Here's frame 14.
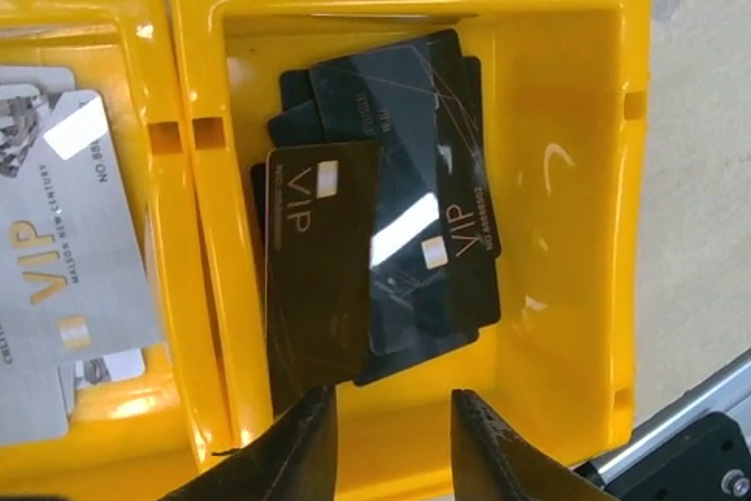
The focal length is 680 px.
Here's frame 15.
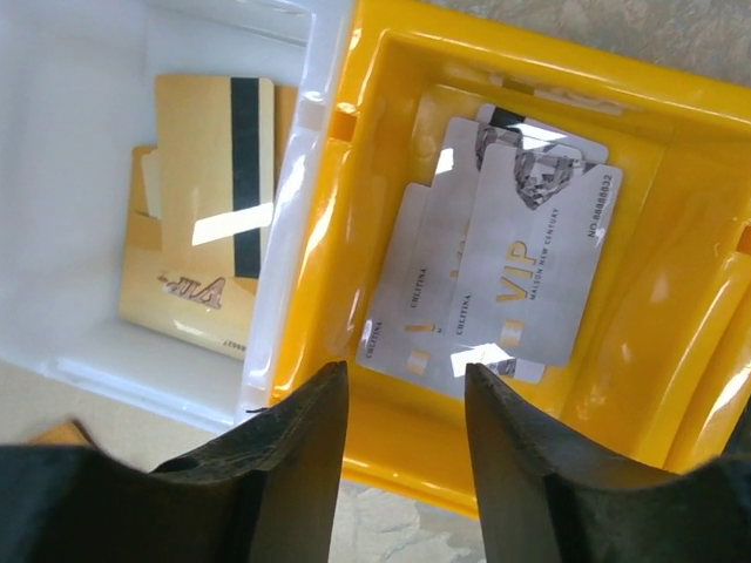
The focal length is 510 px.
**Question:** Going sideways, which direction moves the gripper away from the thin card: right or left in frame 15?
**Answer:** left

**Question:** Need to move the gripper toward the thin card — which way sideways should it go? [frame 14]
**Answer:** left

